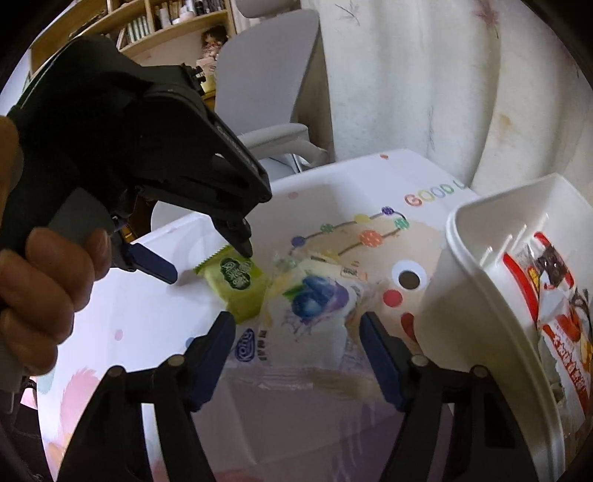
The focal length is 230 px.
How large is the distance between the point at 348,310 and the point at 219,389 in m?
0.10

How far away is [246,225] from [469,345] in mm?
145

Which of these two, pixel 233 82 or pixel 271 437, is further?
pixel 233 82

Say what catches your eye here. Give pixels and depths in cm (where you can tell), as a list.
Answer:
- red-and-white packet (559, 307)
- blueberry-print packet (315, 307): 10.1 cm

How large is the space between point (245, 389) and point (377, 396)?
8.2 cm

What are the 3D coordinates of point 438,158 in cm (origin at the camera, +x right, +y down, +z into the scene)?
(20.4, -14.0, 26.1)

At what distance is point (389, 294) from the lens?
0.505 ft

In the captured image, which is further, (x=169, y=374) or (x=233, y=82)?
(x=233, y=82)

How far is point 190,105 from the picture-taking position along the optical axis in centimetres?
6.3

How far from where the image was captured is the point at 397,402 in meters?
0.06

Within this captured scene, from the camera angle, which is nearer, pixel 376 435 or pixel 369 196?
pixel 376 435

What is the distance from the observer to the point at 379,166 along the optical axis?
0.888 ft

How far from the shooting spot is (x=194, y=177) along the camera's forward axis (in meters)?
0.09

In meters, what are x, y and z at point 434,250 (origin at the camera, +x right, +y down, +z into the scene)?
(0.119, -0.004, 0.173)

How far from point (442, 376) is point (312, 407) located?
8.1 centimetres

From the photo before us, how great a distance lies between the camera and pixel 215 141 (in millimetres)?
80

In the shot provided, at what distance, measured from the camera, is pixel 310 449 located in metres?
0.10

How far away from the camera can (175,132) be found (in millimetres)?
69
